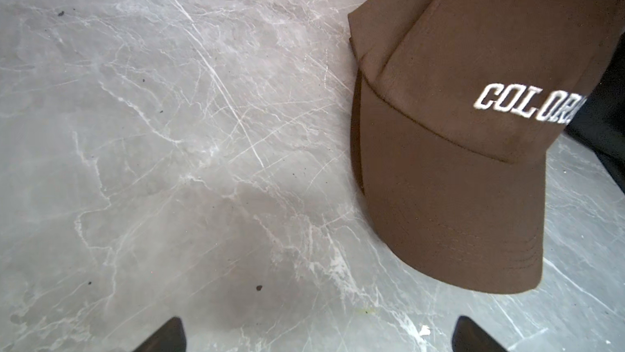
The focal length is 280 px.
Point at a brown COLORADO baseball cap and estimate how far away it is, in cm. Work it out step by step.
Position in the image: (468, 126)
Opposite edges: (350, 44), (572, 118)
Span in pixels = √((572 - 350)² + (118 - 44)²) = 234 px
Physical span ≈ 15.2 cm
Depth = focal length · physical span / span in pixels = 280 · 15.2 / 234 = 18.2 cm
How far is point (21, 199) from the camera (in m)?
0.185
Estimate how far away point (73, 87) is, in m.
0.216
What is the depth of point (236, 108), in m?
0.225
